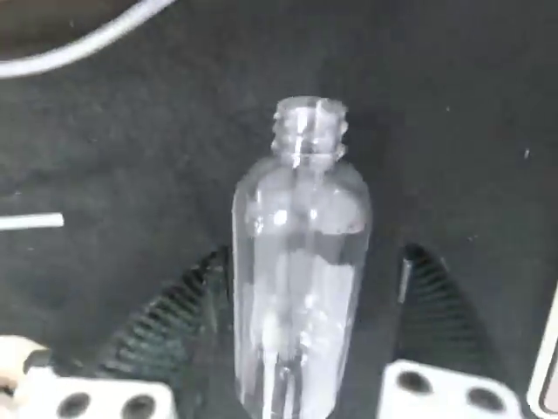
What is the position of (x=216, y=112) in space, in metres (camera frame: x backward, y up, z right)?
(-0.124, 0.029, -0.018)

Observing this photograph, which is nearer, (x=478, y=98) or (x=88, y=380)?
(x=88, y=380)

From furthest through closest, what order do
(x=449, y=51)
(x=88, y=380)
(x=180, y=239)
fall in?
1. (x=180, y=239)
2. (x=449, y=51)
3. (x=88, y=380)

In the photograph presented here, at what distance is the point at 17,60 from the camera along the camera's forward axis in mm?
120

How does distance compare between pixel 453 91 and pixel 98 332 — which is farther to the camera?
pixel 98 332

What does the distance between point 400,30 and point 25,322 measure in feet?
0.62

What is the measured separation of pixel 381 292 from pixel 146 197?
96 millimetres

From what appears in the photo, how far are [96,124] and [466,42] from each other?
113 mm

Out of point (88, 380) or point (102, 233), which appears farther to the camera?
point (102, 233)

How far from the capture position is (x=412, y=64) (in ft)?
0.37

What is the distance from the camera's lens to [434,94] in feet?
0.38

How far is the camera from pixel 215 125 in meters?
0.13

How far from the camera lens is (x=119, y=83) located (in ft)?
0.40

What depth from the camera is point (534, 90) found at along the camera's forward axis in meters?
0.11

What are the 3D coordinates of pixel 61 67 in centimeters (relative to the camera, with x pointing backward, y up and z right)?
(-12.0, 4.2, -6.4)

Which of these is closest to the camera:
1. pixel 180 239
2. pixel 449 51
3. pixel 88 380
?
pixel 88 380

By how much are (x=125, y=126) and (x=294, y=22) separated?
0.06 meters

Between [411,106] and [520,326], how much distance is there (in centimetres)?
10.4

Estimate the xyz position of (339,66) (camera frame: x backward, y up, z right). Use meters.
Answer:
(-0.115, 0.040, 0.019)

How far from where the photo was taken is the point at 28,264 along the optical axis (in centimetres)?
16.0

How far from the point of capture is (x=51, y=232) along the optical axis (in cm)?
15.1

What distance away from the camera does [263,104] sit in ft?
0.40

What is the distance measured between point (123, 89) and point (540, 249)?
0.492 feet
